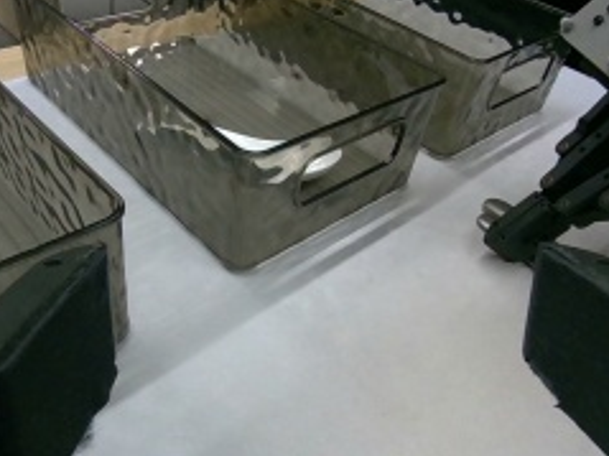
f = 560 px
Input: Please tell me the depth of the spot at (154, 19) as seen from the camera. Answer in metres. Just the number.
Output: 0.458
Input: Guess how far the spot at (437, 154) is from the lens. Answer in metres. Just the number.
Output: 0.404
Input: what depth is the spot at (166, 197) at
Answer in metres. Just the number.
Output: 0.309
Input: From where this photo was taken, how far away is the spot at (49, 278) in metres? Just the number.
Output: 0.082
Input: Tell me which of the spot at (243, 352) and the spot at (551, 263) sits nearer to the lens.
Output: spot at (551, 263)
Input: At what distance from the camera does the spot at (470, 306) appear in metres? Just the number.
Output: 0.296
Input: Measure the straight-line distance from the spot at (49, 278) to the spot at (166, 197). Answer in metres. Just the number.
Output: 0.231
